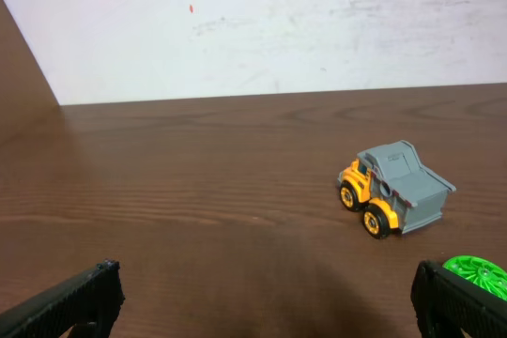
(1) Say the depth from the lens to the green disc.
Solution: 9.2 inches
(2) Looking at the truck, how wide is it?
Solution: 3.5 inches
